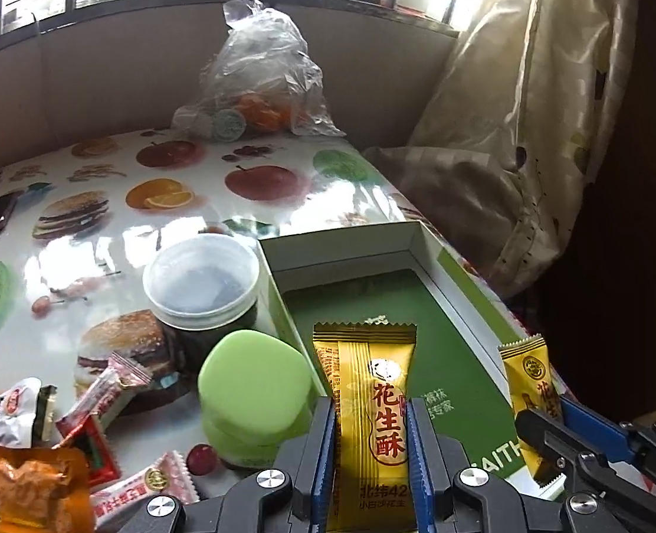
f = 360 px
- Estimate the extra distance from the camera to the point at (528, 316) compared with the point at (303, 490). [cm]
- roughly 63.0 cm
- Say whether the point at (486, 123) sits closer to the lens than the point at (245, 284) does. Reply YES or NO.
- NO
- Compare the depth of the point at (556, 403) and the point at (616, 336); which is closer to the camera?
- the point at (556, 403)
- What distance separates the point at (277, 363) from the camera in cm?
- roughly 15.9 cm
